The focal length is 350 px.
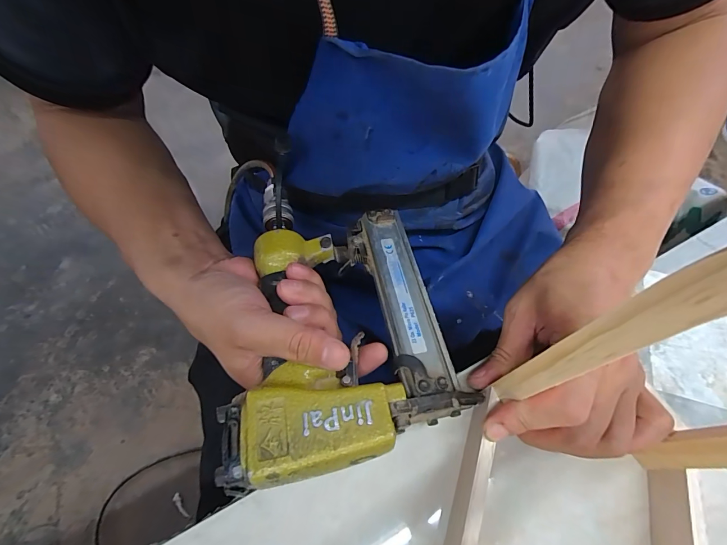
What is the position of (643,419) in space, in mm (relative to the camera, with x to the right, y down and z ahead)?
(160, 85, 199)

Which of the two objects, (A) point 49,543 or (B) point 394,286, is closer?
(B) point 394,286

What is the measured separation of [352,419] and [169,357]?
0.94 meters

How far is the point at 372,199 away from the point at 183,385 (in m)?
0.85

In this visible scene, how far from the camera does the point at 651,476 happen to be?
22.0cm

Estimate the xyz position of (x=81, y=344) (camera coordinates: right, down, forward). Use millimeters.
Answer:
(-823, 211, 1013)

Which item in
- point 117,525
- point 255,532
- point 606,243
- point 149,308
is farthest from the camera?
point 149,308

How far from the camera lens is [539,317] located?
228mm

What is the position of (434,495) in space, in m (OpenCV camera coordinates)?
(0.044, 0.140, 0.217)

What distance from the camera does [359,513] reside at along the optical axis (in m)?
0.21

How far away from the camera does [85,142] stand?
287 millimetres

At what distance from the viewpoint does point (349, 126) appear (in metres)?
0.26

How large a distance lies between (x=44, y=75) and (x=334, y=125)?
0.21 metres

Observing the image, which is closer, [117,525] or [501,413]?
[501,413]

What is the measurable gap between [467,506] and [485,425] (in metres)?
0.04

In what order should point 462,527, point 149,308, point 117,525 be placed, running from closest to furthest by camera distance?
point 462,527 → point 117,525 → point 149,308

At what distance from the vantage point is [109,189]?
0.28 meters

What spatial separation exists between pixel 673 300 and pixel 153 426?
42.11 inches

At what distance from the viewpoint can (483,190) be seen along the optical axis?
0.43m

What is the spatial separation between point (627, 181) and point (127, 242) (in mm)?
373

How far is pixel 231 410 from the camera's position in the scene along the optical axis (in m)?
0.20

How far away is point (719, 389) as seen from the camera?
251 mm
